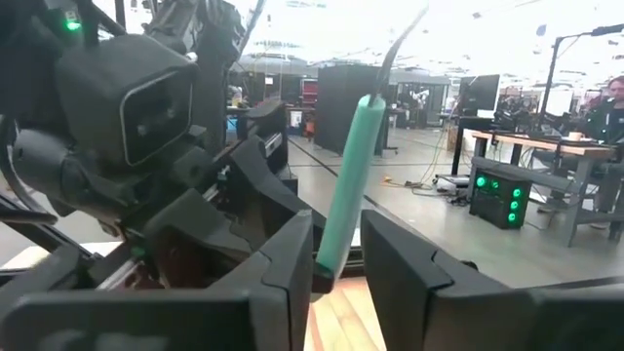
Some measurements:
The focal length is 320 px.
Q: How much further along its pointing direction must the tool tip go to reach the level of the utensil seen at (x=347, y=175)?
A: 1.5 cm
